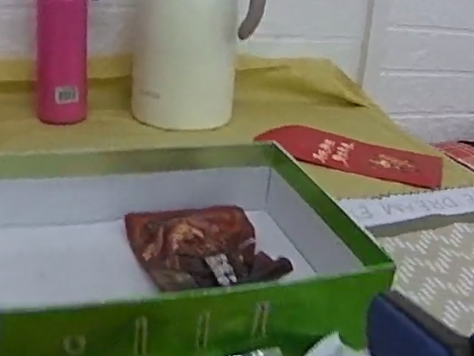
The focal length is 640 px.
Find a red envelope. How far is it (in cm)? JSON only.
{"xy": [353, 155], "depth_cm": 73.2}
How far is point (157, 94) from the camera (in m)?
0.777
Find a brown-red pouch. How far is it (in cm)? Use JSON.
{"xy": [200, 245], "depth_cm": 50.4}
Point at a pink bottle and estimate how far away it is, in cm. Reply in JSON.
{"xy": [62, 41], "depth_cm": 74.0}
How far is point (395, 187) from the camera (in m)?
0.662
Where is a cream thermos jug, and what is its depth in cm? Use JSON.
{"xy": [196, 25], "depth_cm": 74.5}
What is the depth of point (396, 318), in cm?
12.6
